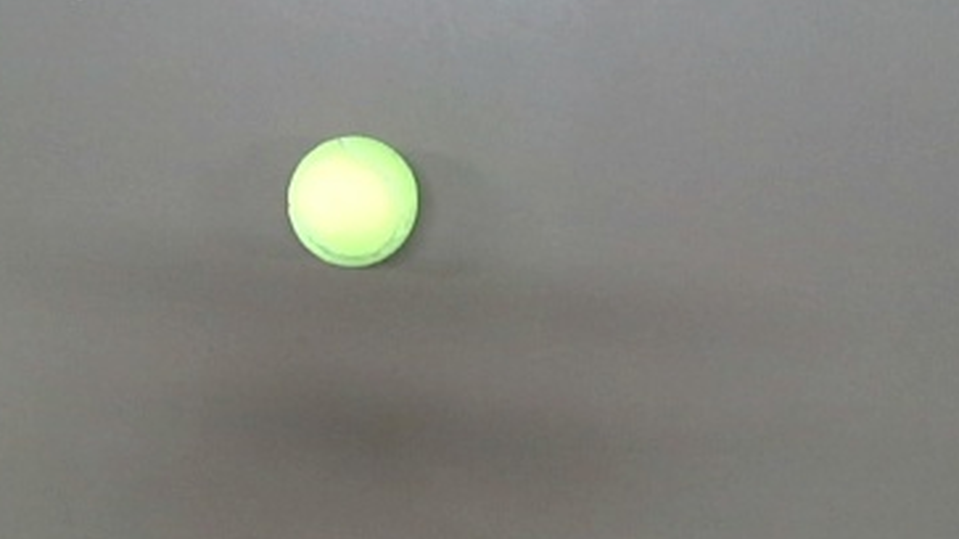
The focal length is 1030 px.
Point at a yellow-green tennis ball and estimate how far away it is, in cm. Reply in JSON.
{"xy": [352, 186], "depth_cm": 51.4}
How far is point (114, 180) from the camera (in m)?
0.559
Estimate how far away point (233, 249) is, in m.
0.563
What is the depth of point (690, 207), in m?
0.553
